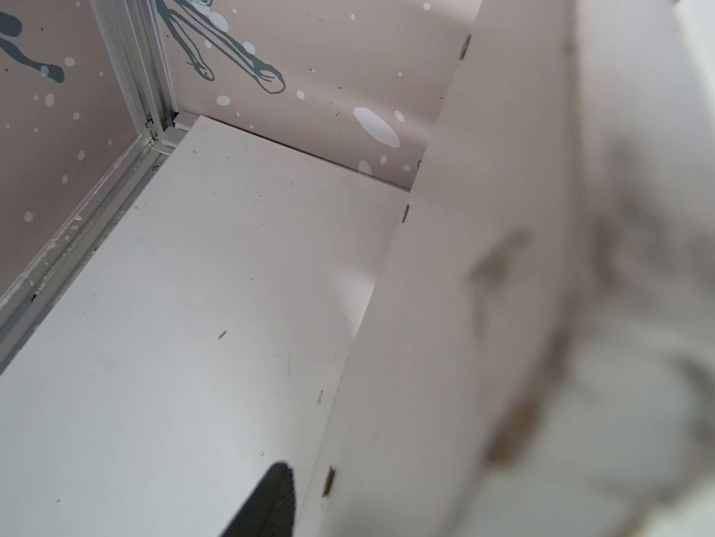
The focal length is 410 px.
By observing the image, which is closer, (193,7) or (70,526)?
(70,526)

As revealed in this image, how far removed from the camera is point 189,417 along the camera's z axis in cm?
35.1

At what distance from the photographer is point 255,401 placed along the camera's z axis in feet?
1.193

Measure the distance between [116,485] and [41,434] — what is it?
0.224 ft

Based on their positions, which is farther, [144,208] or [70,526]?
[144,208]

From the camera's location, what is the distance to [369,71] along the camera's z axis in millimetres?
430

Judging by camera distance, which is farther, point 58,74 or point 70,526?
point 58,74

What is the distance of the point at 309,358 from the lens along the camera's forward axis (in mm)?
387

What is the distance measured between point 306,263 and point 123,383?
182 mm

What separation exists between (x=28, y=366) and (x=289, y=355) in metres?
0.201

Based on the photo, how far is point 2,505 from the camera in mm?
311

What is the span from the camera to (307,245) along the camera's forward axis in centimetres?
44.5

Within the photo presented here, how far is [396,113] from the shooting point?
1.502 ft

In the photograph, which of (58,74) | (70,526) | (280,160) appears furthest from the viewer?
(280,160)

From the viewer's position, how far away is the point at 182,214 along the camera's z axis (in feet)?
1.446

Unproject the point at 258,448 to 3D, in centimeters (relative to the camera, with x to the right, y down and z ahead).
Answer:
(-7.8, 13.6, 34.6)

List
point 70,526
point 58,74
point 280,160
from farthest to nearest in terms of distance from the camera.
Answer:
point 280,160 → point 58,74 → point 70,526

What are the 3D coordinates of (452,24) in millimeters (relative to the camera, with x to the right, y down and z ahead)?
(91, -217, 371)

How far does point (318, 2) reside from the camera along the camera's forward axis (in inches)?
15.34

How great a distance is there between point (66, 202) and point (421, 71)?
0.398 m

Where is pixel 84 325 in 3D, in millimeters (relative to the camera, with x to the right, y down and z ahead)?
(-230, 44, 375)

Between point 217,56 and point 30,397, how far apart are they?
350mm

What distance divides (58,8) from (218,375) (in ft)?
1.092
